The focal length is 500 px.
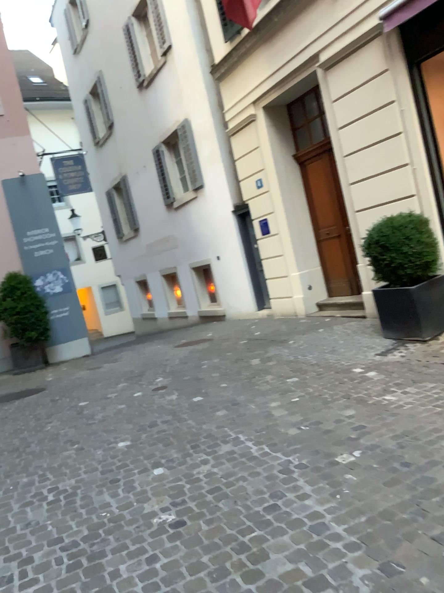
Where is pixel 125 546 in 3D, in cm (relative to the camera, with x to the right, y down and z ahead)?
(-47, 125, 242)

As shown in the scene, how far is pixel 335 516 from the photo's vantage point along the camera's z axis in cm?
236

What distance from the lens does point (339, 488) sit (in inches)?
103

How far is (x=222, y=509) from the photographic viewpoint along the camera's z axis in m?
2.59

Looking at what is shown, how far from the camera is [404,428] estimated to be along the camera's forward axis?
129 inches

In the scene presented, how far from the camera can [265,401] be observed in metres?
4.38

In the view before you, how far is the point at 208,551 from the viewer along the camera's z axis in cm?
225

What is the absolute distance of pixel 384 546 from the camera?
82.3 inches

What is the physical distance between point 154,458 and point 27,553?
42.5 inches

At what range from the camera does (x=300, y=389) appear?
454 centimetres

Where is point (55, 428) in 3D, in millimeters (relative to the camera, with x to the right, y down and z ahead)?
(-1556, 1301, 4664)

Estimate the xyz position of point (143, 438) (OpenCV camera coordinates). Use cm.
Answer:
(-61, 116, 391)

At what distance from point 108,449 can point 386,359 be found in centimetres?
282

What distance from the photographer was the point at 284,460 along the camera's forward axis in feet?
10.0

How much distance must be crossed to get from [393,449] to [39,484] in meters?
2.32
